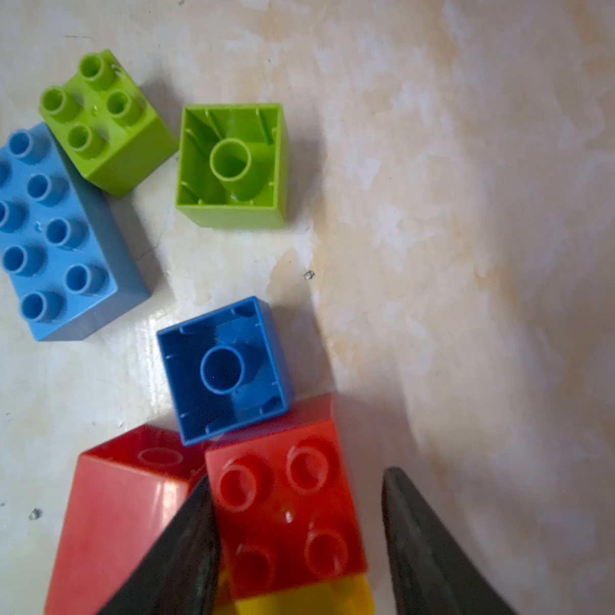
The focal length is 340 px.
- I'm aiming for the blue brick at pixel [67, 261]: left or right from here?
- left
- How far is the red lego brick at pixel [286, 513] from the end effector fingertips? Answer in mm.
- 19 mm
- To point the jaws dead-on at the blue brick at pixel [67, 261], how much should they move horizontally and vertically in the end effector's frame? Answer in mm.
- left 77 mm, up 47 mm
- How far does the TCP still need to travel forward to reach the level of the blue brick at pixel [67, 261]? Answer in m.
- 0.041 m
